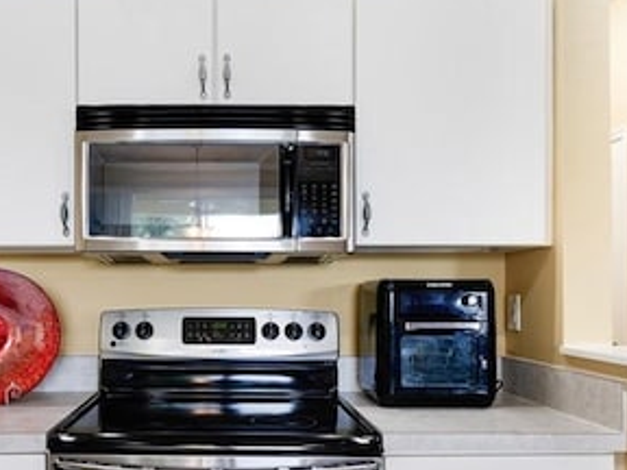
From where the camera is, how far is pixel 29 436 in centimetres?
145

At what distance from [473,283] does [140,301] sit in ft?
3.35

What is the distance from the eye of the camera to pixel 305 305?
225cm

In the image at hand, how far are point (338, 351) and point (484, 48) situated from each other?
93cm

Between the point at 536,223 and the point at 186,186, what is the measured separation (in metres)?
0.96

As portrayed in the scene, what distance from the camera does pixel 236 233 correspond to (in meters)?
1.82

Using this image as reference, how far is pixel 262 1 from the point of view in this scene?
6.31ft

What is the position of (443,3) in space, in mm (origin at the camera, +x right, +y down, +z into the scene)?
(335, -617, 1985)

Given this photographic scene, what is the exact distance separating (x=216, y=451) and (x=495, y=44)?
51.7 inches

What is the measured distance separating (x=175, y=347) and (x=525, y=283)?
1086 mm

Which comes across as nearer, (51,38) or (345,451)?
(345,451)

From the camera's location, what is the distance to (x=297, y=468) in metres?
1.45

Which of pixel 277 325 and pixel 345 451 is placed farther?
pixel 277 325

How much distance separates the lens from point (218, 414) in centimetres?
172

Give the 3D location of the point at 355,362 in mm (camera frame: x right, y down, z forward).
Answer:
(128, 410, 2206)

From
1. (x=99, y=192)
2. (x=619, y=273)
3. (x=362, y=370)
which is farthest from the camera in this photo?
(x=619, y=273)

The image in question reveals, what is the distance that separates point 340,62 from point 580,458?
115cm

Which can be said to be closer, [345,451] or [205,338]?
[345,451]

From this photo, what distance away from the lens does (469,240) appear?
77.4 inches

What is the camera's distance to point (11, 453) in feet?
4.70

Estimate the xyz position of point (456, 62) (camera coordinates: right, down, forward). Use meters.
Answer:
(0.37, -0.46, 1.98)

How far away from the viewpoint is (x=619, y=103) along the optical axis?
4114mm

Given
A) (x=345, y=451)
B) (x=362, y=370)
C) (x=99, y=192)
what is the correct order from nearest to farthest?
(x=345, y=451) < (x=99, y=192) < (x=362, y=370)
